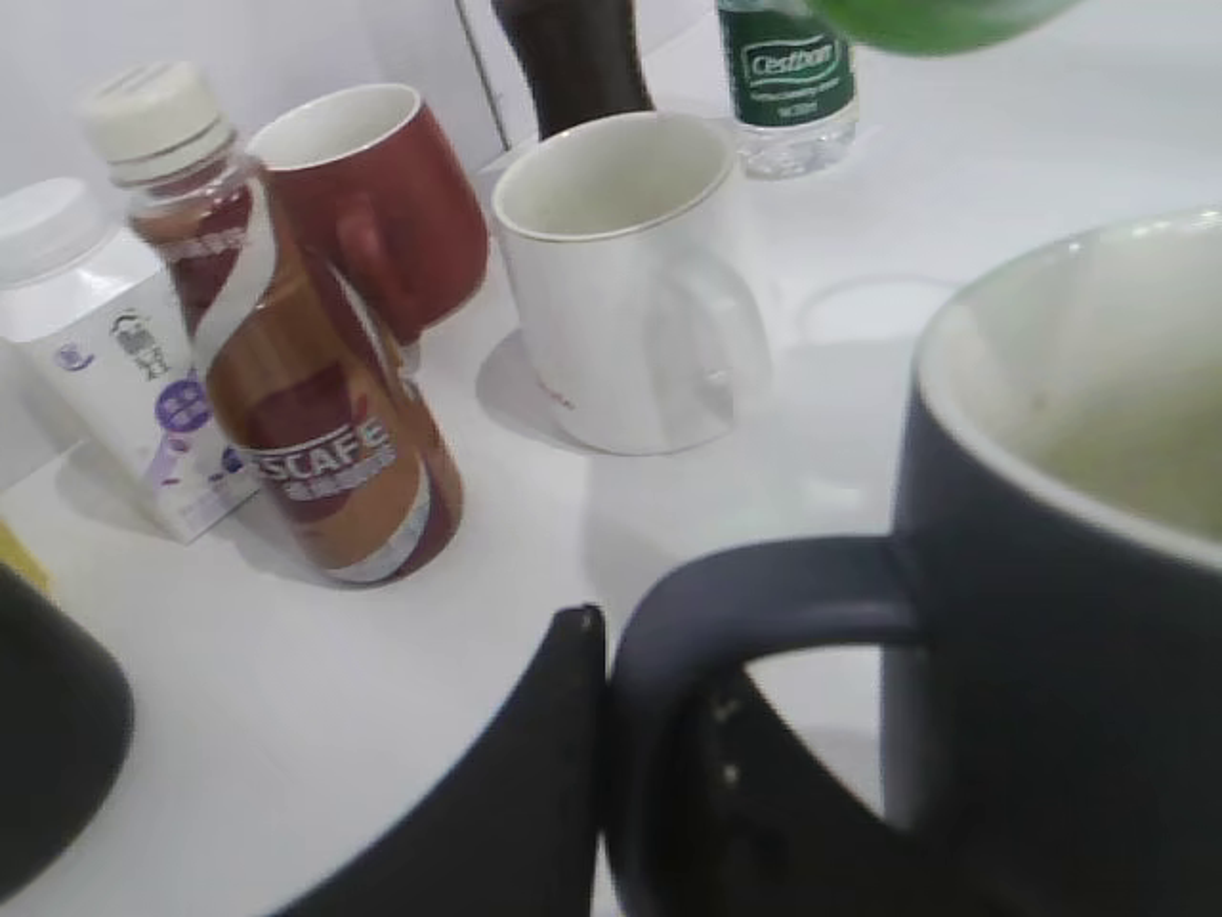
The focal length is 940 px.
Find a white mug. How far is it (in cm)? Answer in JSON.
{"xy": [631, 268], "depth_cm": 27.6}
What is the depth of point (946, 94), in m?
0.466
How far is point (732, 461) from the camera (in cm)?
31.1
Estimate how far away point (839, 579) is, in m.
0.093
